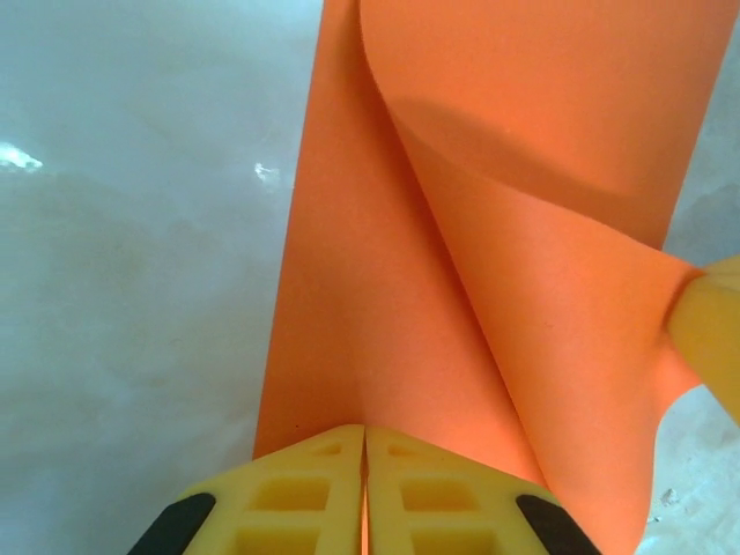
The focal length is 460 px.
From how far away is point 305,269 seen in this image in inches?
3.09

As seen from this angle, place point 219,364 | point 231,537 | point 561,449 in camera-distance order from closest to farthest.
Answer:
point 231,537, point 219,364, point 561,449

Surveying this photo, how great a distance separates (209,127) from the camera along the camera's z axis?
0.224 feet

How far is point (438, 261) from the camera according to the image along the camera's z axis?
0.283 feet

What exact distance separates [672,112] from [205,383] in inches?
4.58

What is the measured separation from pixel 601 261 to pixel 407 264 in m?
0.03

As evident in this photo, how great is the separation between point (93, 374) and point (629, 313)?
0.307 ft

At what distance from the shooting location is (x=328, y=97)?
0.07 meters

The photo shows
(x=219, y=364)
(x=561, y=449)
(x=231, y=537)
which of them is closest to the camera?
(x=231, y=537)

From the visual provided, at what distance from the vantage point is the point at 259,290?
7.7cm

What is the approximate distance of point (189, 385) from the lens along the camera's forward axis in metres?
0.08

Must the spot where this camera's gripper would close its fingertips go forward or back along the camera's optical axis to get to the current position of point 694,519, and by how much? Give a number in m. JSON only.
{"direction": "forward", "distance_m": 0.065}

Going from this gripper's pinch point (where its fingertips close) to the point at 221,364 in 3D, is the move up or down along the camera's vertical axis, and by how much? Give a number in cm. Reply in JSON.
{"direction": "up", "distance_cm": 2.0}

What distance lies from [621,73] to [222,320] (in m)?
0.09

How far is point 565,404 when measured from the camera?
92 mm

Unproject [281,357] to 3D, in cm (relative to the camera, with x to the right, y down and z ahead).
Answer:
(-1.4, 1.4, 8.1)

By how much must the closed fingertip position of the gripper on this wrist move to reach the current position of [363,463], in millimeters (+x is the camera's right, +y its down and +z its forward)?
(-1, -3, -16)

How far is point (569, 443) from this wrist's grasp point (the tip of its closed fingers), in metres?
0.04

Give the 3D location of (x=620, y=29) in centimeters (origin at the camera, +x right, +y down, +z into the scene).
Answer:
(5.2, -5.1, 9.1)

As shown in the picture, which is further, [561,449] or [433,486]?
[561,449]

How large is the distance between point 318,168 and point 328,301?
0.075ft

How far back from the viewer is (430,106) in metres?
0.08

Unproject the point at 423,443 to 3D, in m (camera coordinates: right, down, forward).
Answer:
(0.011, 0.029, 0.081)

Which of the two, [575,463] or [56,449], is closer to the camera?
[56,449]

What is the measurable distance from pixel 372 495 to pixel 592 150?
3.23 inches

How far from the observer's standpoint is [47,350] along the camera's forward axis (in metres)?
0.07
